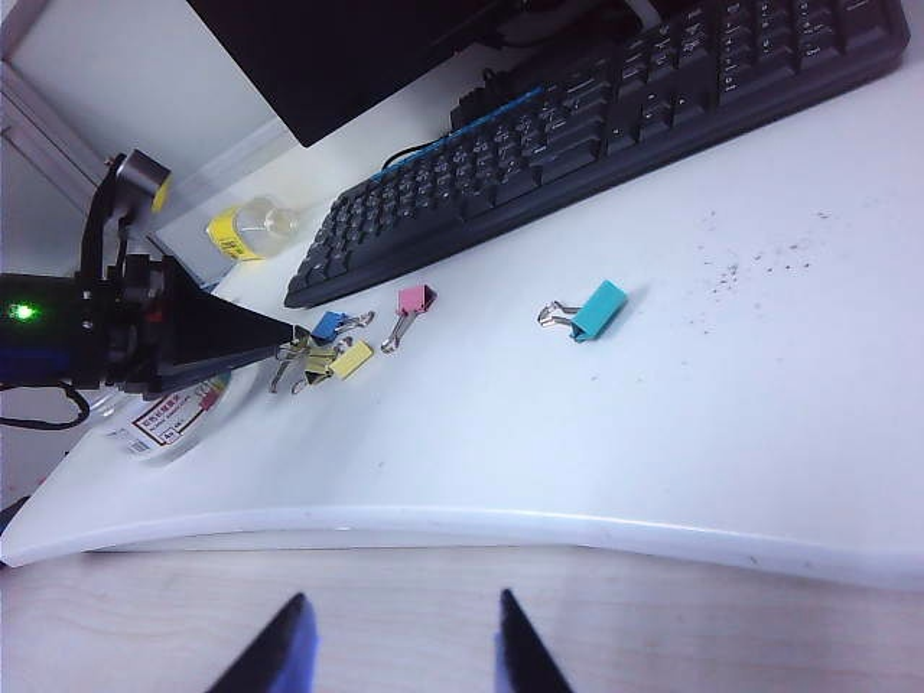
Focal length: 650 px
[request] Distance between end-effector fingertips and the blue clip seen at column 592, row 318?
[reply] 20.0 centimetres
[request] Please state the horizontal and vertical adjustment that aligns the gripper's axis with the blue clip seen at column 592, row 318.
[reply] Right by 5.7 centimetres and down by 5.5 centimetres
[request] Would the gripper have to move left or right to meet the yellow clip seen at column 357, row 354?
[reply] Left
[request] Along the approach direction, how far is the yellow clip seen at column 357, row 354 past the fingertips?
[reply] 28.0 centimetres
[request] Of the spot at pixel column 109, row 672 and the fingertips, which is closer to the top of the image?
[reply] The fingertips
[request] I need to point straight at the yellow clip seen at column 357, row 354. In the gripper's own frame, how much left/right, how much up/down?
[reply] Left by 6.7 centimetres and down by 13.6 centimetres
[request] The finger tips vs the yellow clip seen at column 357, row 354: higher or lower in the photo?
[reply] Lower
